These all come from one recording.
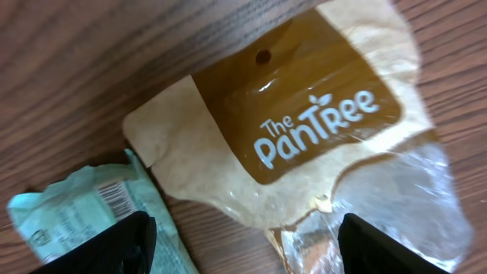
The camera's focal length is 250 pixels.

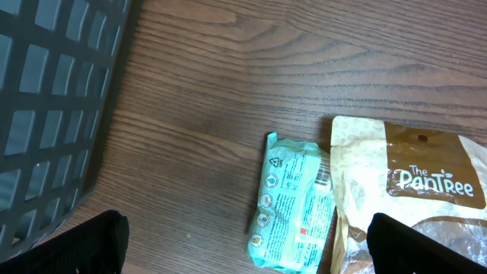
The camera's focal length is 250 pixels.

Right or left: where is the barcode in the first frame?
left

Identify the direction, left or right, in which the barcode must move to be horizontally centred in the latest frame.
left

